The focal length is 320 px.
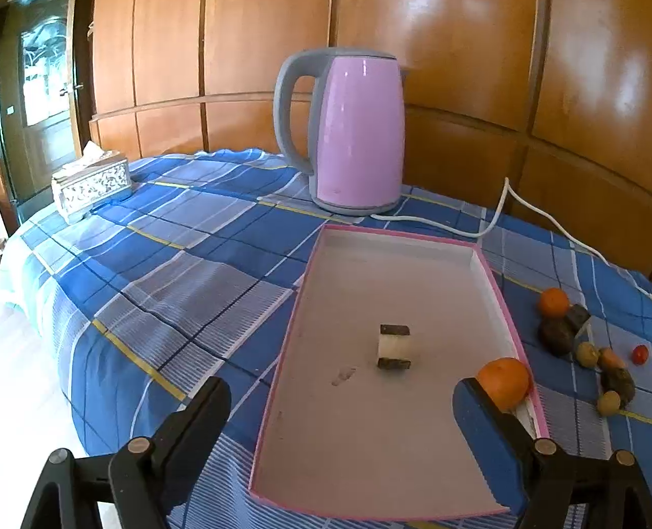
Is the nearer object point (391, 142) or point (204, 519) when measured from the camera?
point (204, 519)

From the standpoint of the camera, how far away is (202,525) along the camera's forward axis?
0.140m

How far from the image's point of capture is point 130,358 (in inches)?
9.01

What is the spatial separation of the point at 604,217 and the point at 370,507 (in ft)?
1.981

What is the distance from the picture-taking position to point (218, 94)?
2.250 feet

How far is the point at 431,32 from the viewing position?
1.363 ft

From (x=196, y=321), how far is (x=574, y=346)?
1.293 ft

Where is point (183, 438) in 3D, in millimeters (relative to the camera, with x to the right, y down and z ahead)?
(-39, 46, 69)

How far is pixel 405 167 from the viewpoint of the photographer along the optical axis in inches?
22.65

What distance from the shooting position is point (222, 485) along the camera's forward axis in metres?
0.158

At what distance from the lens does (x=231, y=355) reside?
0.238 meters

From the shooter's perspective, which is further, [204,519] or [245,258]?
[245,258]

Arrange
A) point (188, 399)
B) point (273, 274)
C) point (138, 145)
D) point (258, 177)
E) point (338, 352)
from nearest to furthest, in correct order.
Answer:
1. point (188, 399)
2. point (338, 352)
3. point (273, 274)
4. point (258, 177)
5. point (138, 145)

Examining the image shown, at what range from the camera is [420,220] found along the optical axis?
0.434 metres

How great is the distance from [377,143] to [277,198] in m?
0.188

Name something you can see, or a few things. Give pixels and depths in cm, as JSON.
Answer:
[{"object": "pink electric kettle", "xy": [351, 130], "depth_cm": 39.1}, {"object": "brown-and-white fruit slice", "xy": [394, 353], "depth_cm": 22.6}, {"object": "patterned tissue box", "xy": [89, 184], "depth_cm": 47.1}, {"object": "pink-rimmed tray", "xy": [466, 263], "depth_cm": 34.6}, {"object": "orange", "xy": [505, 382], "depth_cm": 18.1}]

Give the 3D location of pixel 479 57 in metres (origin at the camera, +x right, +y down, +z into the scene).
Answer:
(0.252, -0.360, 0.401)

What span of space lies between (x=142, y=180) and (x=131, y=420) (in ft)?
2.027
